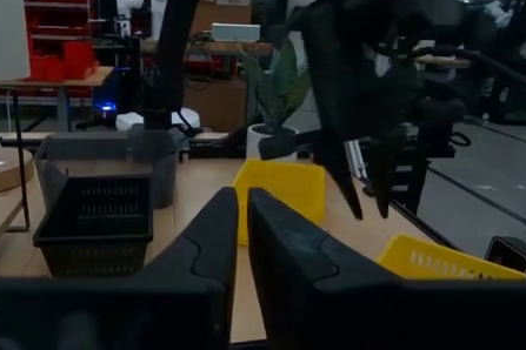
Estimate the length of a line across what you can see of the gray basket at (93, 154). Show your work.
Physical span ≈ 19.8 cm
Edge pixels: (37, 169), (175, 168)
Span in pixels = √((175 − 37)² + (169 − 168)²) = 138 px
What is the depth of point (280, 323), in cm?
7.7
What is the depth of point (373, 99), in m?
0.30
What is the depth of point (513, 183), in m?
2.67
